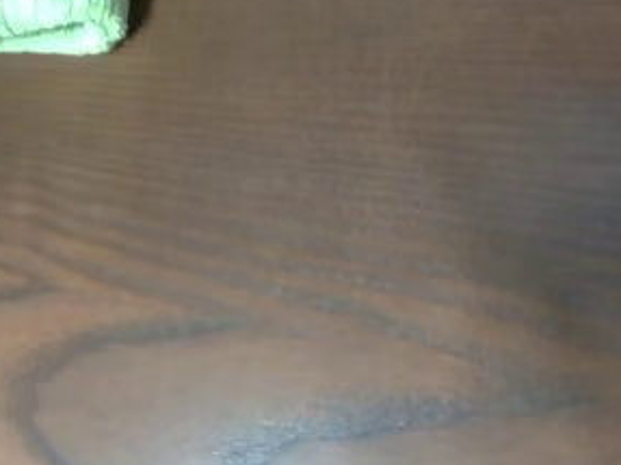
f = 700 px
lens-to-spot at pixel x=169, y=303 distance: 25.4 cm
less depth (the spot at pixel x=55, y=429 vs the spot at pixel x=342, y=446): The spot at pixel x=342, y=446
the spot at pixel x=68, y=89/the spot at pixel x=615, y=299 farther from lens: The spot at pixel x=68, y=89
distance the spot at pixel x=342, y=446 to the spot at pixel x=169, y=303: 8.0 cm
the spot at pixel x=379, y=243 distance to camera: 23.4 cm
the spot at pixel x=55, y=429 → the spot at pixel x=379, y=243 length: 13.6 cm
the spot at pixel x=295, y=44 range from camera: 26.4 cm
